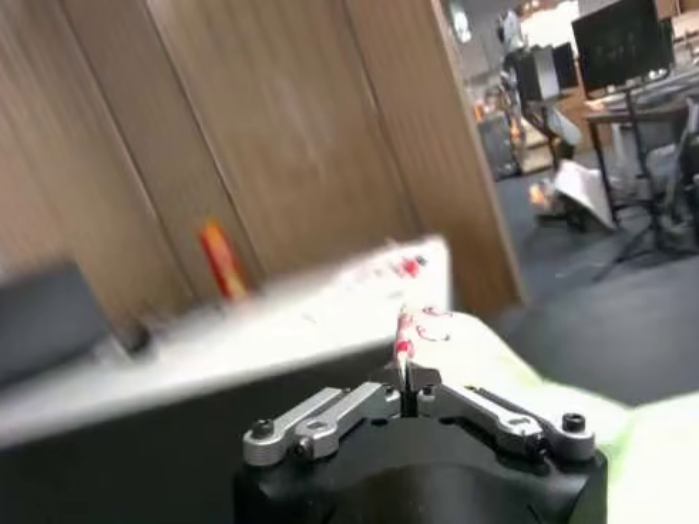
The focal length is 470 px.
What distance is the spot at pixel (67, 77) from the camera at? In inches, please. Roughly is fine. It's about 59 inches away.
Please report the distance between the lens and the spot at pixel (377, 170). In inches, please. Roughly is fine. It's 55 inches away.
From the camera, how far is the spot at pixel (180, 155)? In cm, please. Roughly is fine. The depth is 148 centimetres.
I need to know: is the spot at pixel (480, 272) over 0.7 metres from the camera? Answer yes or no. Yes.
